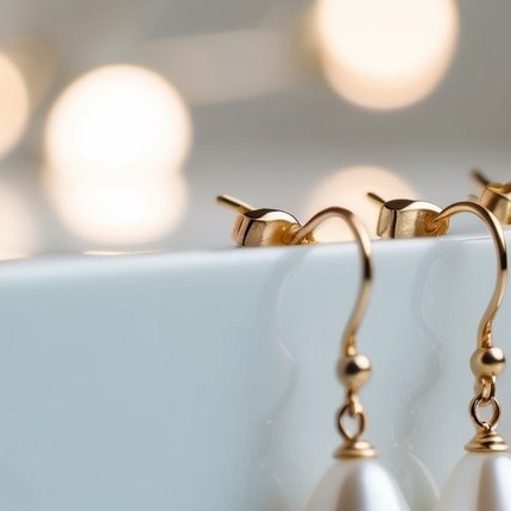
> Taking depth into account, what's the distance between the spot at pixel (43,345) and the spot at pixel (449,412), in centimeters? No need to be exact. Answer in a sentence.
Taking depth into account, the spot at pixel (43,345) and the spot at pixel (449,412) are 3 cm apart.
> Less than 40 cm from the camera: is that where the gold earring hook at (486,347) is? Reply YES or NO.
YES
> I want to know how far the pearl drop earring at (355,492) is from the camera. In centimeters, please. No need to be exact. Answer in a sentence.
The pearl drop earring at (355,492) has a depth from the camera of 18 cm.
